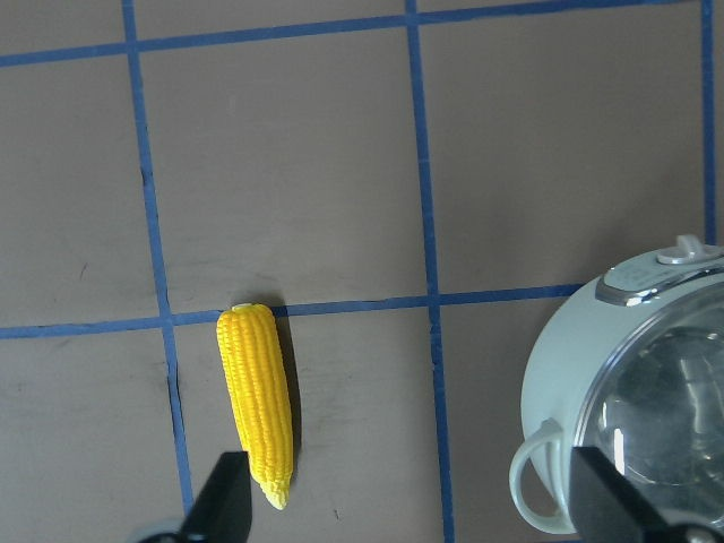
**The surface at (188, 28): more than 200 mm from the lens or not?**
yes

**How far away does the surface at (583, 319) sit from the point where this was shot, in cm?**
Roughly 37.5 cm from the viewpoint.

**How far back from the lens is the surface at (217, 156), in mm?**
That's 454 mm.

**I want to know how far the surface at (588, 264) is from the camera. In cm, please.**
About 45.2 cm from the camera.

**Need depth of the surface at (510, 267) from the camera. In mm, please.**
The camera is 455 mm from the surface at (510, 267).

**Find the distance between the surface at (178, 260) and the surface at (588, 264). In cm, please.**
Best guess: 36.0 cm.

